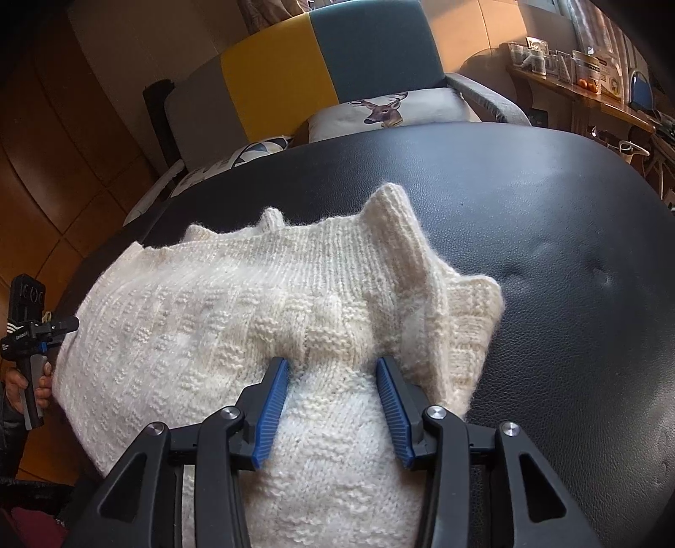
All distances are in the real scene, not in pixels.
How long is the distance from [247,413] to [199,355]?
0.227ft

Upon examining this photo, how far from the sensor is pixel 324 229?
0.171 m

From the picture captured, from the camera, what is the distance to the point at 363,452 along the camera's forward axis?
0.265ft

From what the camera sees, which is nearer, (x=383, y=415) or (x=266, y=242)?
(x=383, y=415)

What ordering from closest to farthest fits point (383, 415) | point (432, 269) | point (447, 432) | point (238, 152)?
1. point (447, 432)
2. point (383, 415)
3. point (432, 269)
4. point (238, 152)

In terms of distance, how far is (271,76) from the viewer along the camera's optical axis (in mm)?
648

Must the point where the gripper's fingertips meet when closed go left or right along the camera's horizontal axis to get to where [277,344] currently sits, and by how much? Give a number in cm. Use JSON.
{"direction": "left", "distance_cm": 2.7}

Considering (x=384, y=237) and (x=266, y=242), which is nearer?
(x=384, y=237)

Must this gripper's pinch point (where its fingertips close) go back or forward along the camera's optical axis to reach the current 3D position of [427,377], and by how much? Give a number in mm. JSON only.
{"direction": "back", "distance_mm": 35}

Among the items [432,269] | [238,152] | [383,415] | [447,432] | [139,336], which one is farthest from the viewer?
[238,152]

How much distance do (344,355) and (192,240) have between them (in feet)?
0.675

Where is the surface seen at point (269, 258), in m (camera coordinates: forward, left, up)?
(0.172, 0.043, 0.024)

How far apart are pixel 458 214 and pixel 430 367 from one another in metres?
0.147

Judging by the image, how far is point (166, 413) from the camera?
0.105 m

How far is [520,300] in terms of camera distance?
0.429 ft

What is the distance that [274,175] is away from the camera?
1.120ft

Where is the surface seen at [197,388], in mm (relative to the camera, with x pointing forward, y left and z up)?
(113, 69, -49)

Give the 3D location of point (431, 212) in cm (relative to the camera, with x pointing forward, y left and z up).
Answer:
(19.9, -8.3, 6.8)

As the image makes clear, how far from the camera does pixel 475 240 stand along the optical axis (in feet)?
0.552

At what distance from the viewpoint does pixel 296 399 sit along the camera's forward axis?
4.05 inches

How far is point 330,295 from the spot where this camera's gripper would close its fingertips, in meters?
0.036

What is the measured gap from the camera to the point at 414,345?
0.104 meters

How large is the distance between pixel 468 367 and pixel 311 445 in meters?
0.072

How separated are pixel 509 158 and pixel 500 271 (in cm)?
18.2

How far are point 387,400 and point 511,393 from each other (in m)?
0.075

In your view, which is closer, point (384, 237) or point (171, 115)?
point (384, 237)

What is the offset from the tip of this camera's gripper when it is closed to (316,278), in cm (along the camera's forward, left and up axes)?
(1.5, 1.0, 4.5)
